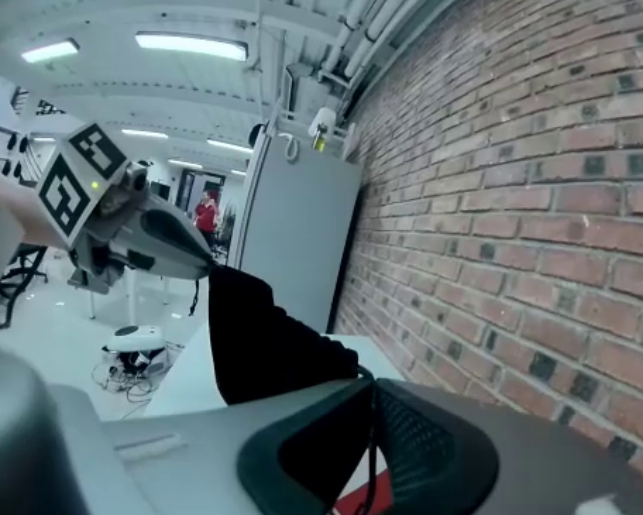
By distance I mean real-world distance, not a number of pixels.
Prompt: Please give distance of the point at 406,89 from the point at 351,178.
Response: 0.566 m

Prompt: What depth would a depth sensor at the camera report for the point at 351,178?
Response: 1.063 m

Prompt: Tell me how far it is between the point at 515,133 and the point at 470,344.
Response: 0.489 m

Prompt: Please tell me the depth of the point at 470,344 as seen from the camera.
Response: 0.350 m

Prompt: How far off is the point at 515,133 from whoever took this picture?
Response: 0.312 m

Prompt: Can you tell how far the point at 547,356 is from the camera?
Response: 0.191 m

